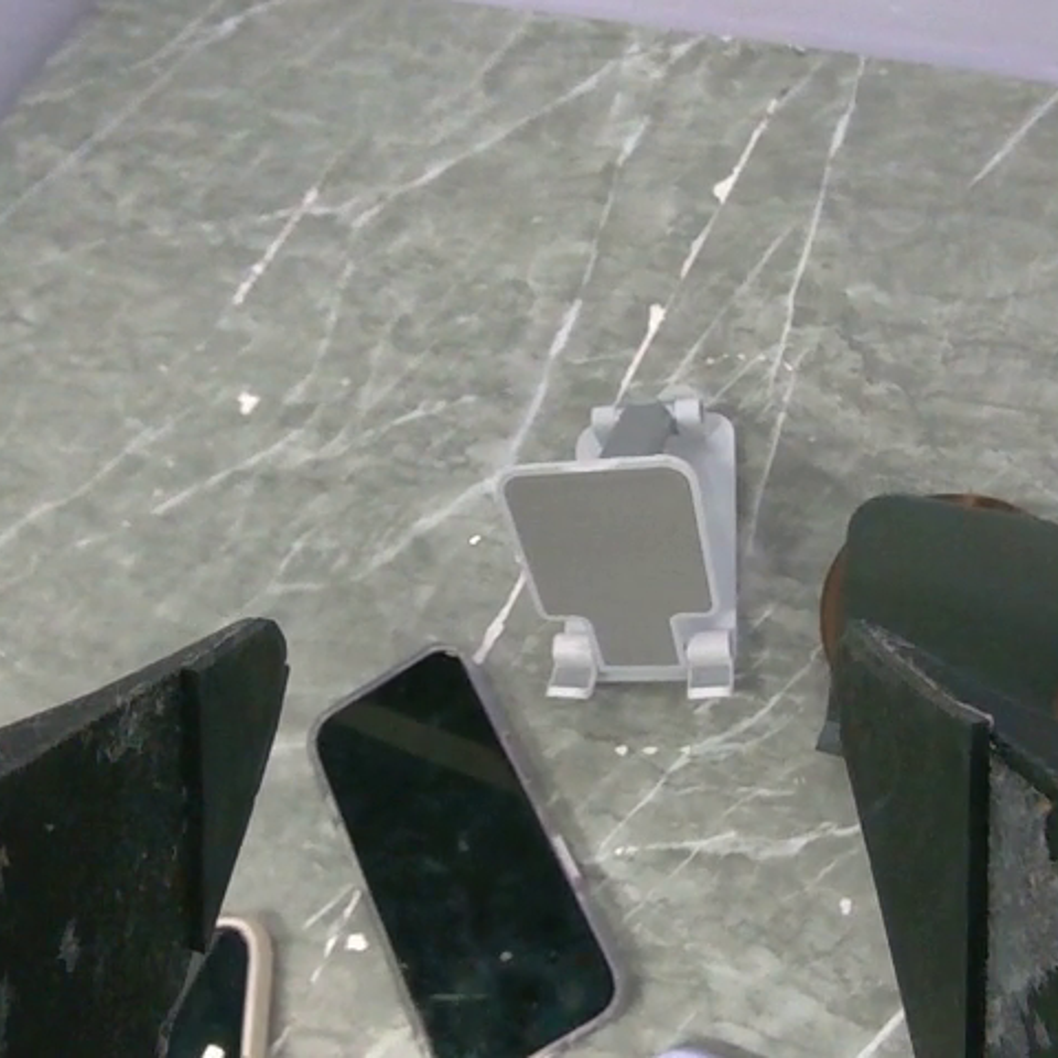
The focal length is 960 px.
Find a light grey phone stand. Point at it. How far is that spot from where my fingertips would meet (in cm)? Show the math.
Where the fingertips would meet: at (555, 645), depth ≈ 14.9 cm
Light grey phone stand: at (618, 516), depth ≈ 30.4 cm
Forward = object depth - fingertip depth = 30.4 - 14.9 = 15.5 cm
Right of the fingertips ≈ 1.4 cm
Down from the fingertips ≈ -2.1 cm
Distance = √(forward² + right² + down²) = √(15.5² + 1.4² + (-2.1)²) = 15.7 cm
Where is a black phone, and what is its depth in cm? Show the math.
Pixel: (494, 946)
Edges: (366, 899), (548, 827)
Apparent size = √((548 - 366)² + (899 - 827)²) = 196 px
Actual size ≈ 7.4 cm
Distance from the camera = focal length · actual size / apparent size = 960 · 7.4 / 196 = 36.2 cm
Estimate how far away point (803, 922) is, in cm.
31.7
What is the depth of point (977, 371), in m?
0.376
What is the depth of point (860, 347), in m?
0.394
